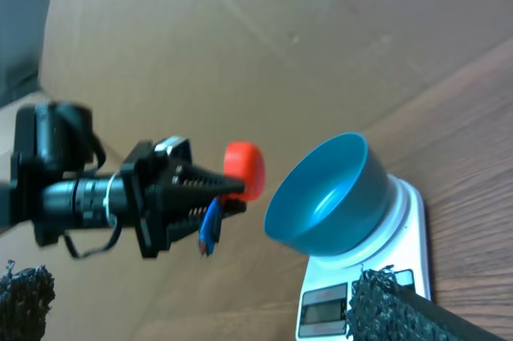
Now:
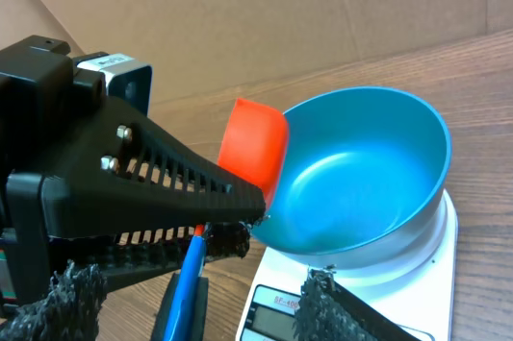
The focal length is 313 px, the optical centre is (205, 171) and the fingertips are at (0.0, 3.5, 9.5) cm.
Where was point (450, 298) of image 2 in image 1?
[421, 245]
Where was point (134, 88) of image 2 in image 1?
[182, 151]
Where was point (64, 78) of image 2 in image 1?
[153, 155]
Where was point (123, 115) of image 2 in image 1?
[177, 162]
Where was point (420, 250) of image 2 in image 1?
[391, 220]
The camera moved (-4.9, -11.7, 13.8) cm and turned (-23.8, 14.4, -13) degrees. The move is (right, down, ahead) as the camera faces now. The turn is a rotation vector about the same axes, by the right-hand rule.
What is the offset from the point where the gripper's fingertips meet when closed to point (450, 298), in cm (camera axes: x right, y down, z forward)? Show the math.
Same point in image 1: (421, 245)
Lens distortion: small
With the camera's turn undone = (421, 245) rotated by (23.8, -14.4, 13) degrees = (311, 144)
Parallax in y = 144 - 298 = -154 px
Pixels from centre = 144 - 171 = -27 px
Depth = (focal length * move down - pixels from centre * move ahead) / parallax = (313 * (-11.7) - (-27) * 13.8) / (-154) = (-3662.1 - (-372.6)) / (-154) = -3289.5 / (-154) = 21.4 cm
Right of the camera ~ 17.0 cm
Down from the camera ~ 8.8 cm
From the fingertips = (right, down, depth) - fingertips = (17.0, 8.8, 21.4) - (0.0, 3.5, 9.5) = (17.0, 5.3, 11.9) cm
Between the fingers? no
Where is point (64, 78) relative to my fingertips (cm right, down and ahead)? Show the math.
Same point in image 1: (153, 155)
Lens distortion: small
With the camera's turn undone = (153, 155) rotated by (23.8, -14.4, 13) degrees = (76, -19)
Parallax in y = -19 - 78 = -97 px
Pixels from centre = -19 - 171 = -190 px
Depth = (focal length * move down - pixels from centre * move ahead) / parallax = (313 * (-11.7) - (-190) * 13.8) / (-97) = (-3662.1 - (-2622)) / (-97) = -1040.1 / (-97) = 10.7 cm
Right of the camera = (x - centre x) * depth / focal length = (64 - 205) * 10.7 / 313 = -4.8 cm
Down from the camera = (y - centre y) * depth / focal length = (78 - 171) * 10.7 / 313 = -3.2 cm
From the fingertips = (right, down, depth) - fingertips = (-4.8, -3.2, 10.7) - (0.0, 3.5, 9.5) = (-4.8, -6.7, 1.2) cm
Between the fingers? no
